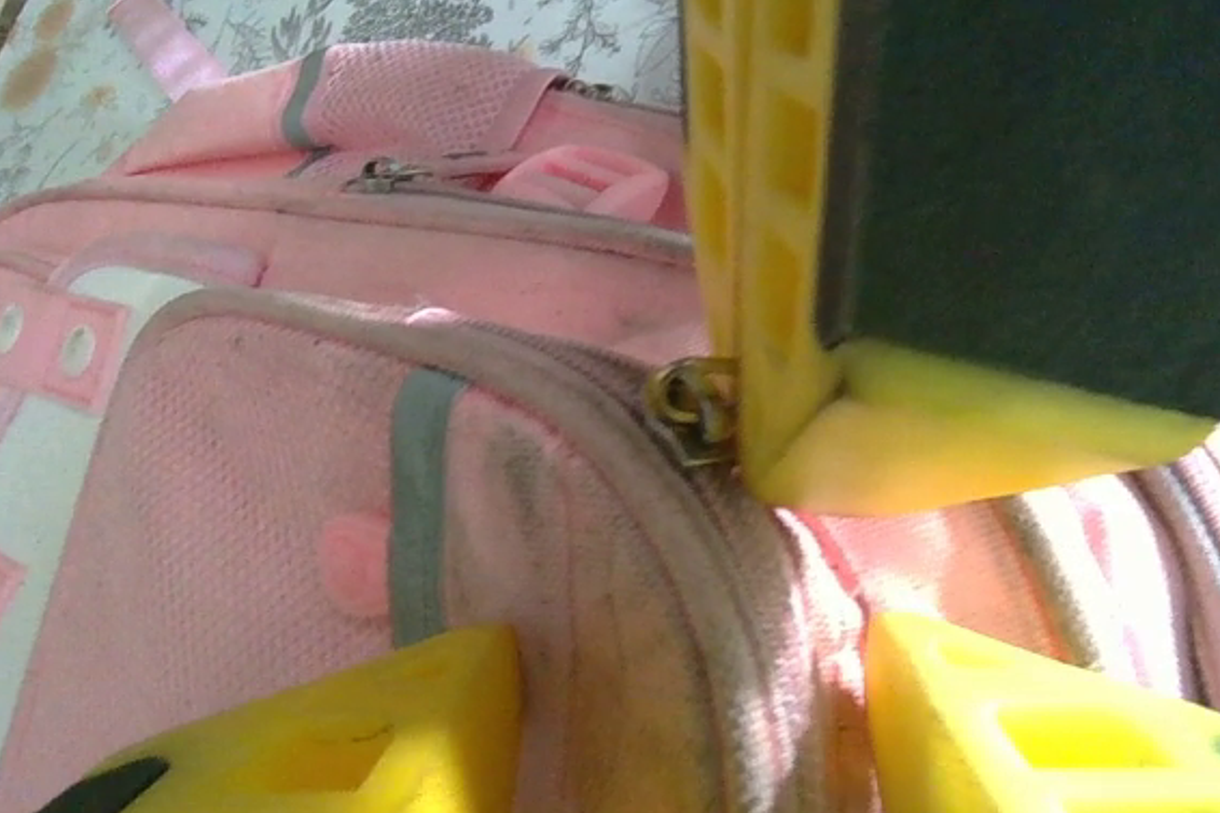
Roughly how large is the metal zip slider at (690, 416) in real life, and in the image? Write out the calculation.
Actual span ≈ 1.1 cm
Edge pixels: (690, 359), (690, 466)
Span in the image = 466 − 359 = 107 px
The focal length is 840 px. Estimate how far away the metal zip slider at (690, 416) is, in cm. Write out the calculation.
Distance from the camera = focal length × actual span ÷ span in the image = 840 × 1.1 ÷ 107 = 8.6 cm
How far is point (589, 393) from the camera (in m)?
0.092
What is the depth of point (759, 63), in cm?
6.4
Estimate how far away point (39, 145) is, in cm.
41.7
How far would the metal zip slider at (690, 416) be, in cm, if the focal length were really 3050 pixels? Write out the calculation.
Distance from the camera = focal length × actual span ÷ span in the image = 3050 × 1.1 ÷ 107 = 31.4 cm
